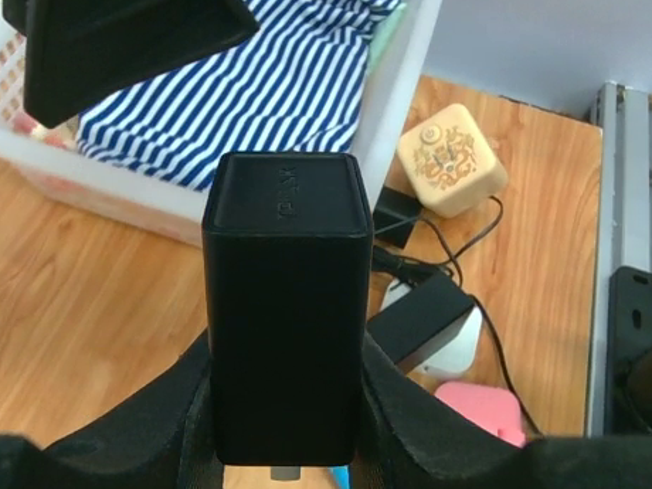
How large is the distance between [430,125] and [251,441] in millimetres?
347

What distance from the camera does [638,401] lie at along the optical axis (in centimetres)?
38.5

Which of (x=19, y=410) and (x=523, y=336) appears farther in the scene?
(x=523, y=336)

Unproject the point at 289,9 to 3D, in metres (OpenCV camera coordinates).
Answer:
(-0.031, -0.195, 0.510)

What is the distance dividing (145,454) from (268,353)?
0.110 ft

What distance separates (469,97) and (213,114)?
24.0cm

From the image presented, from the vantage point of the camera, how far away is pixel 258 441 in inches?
4.29

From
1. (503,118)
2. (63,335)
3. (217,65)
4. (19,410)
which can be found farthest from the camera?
(503,118)

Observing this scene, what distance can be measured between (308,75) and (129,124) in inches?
5.68

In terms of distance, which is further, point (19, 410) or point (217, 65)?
point (217, 65)

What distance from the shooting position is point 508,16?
1.857 ft

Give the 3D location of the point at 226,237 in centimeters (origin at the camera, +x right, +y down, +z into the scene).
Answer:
(-1.5, -0.1, 9.0)

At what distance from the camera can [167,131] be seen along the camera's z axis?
0.417 meters

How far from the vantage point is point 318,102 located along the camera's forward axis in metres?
0.460

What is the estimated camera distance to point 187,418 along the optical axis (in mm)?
86

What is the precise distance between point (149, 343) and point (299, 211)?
0.311 metres

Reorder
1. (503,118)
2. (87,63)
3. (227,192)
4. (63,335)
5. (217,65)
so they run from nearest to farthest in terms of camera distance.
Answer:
(227,192)
(87,63)
(63,335)
(217,65)
(503,118)

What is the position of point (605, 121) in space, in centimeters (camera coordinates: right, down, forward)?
(24.9, -11.0, 56.1)

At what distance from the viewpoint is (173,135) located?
16.31 inches

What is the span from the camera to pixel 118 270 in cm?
40.6

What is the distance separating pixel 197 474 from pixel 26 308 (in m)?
0.354

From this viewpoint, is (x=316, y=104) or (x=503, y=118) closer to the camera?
(x=316, y=104)

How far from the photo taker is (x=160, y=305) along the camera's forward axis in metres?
0.396
